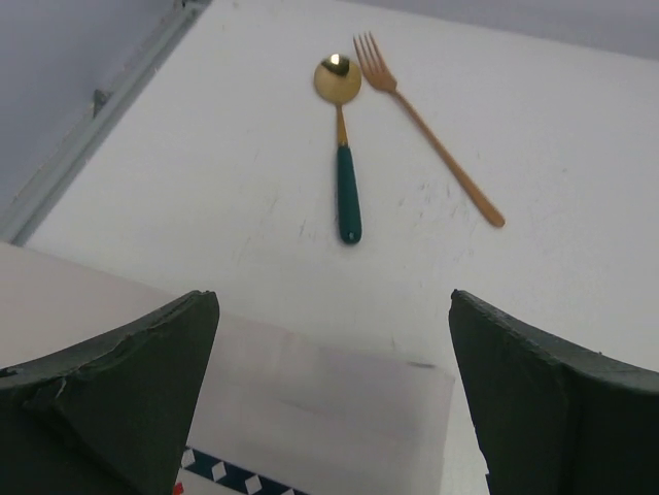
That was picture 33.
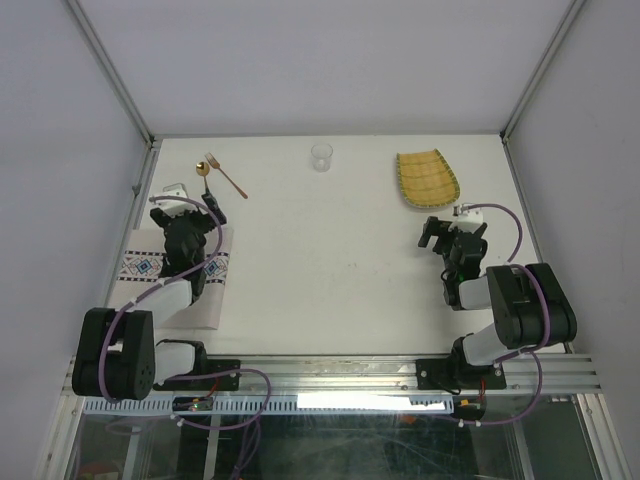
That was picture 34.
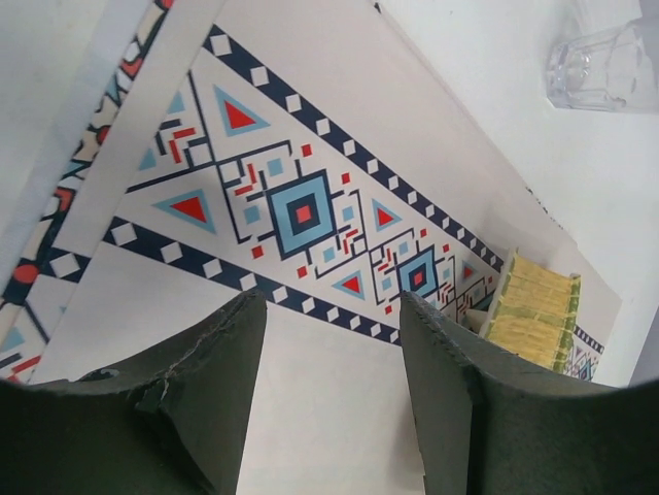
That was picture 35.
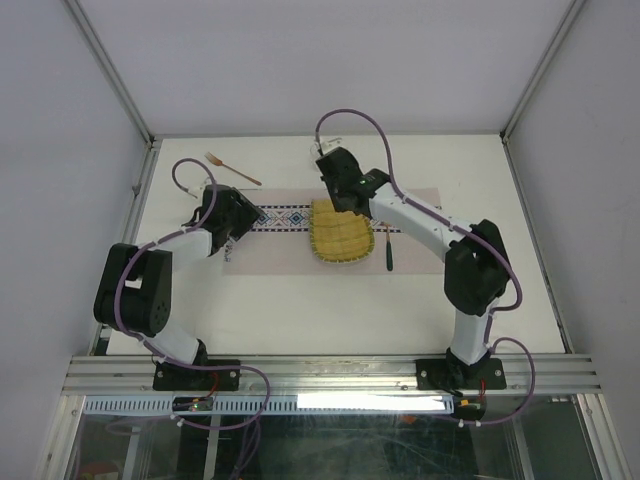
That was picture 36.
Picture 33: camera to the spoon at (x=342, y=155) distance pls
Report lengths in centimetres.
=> 29.9 centimeters
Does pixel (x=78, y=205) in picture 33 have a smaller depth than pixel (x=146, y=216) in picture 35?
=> No
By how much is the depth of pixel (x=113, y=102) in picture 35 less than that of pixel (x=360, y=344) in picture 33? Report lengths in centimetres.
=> 10.1 centimeters
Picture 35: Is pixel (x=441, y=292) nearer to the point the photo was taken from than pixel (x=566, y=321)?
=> Yes
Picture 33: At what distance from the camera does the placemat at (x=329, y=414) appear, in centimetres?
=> 21.5 centimeters
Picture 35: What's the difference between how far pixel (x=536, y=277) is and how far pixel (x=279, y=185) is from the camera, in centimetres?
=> 12.2 centimeters
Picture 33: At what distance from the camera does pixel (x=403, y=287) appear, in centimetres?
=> 25.5 centimeters
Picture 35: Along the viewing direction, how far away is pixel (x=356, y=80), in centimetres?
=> 19.0 centimeters
